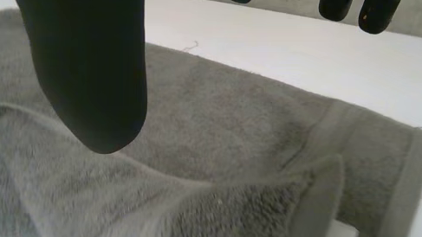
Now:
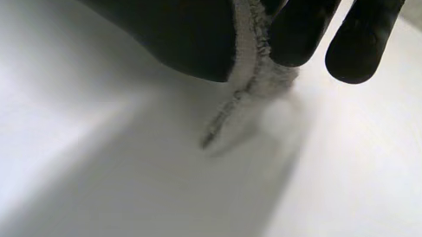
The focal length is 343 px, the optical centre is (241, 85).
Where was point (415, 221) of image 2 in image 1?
out of view
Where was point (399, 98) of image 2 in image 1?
out of view
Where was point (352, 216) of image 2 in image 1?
out of view
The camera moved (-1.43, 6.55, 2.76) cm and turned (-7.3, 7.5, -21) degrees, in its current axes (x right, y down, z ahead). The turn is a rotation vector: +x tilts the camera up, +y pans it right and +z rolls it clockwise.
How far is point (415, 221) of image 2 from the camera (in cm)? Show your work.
Match in image 1: out of view, so can't triangulate
Depth by eye ≈ 21.6 cm
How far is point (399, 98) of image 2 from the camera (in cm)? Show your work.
Match in image 1: out of view, so can't triangulate
Depth by eye ≈ 33.3 cm
